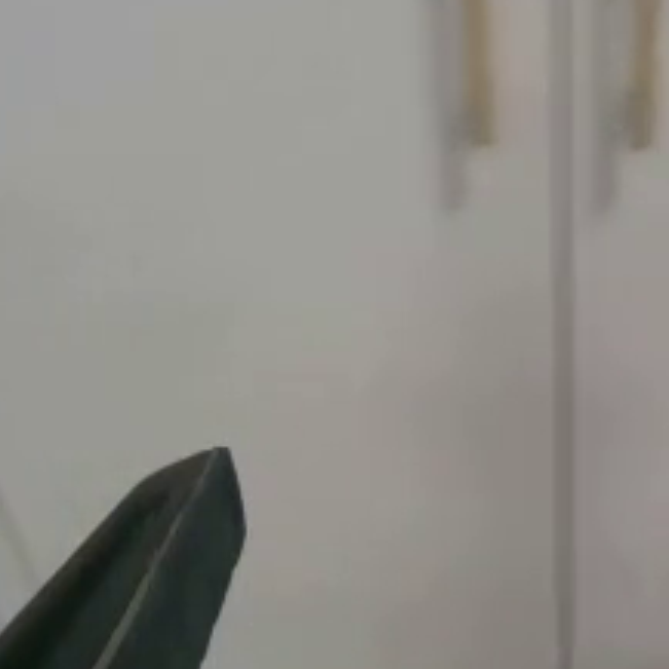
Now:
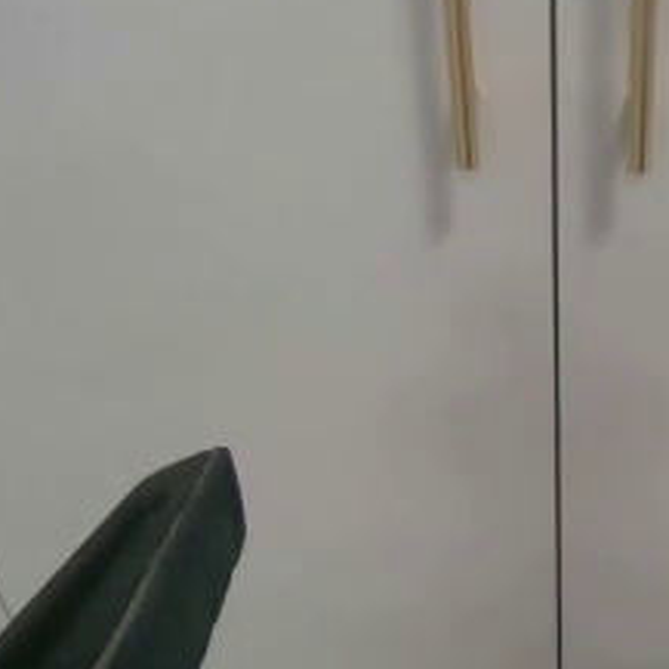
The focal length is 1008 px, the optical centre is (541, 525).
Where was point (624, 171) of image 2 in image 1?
[628, 148]
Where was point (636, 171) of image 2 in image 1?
[640, 147]
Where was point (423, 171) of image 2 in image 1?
[438, 152]
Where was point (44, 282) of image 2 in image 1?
[78, 260]
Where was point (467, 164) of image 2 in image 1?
[481, 141]
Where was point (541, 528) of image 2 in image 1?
[547, 497]
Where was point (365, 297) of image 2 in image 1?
[382, 273]
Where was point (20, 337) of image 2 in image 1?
[53, 314]
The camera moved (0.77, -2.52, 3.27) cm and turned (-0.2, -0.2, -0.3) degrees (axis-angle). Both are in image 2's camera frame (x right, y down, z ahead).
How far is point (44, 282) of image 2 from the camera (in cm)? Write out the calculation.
Match in image 1: (78, 260)
Lens distortion: small
With the camera's turn undone = (78, 260) rotated by (0.2, 0.2, 0.3) degrees = (83, 254)
Parallax in x = 83 - 44 = 39 px
Pixels from centre = 83 - 541 = -458 px
Depth = (focal length * move right - pixels from centre * move ahead) / parallax = (1008 * 0.77 - (-458) * 3.27) / 39 = (776.16 - (-1497.66)) / 39 = 2273.82 / 39 = 58.3 cm
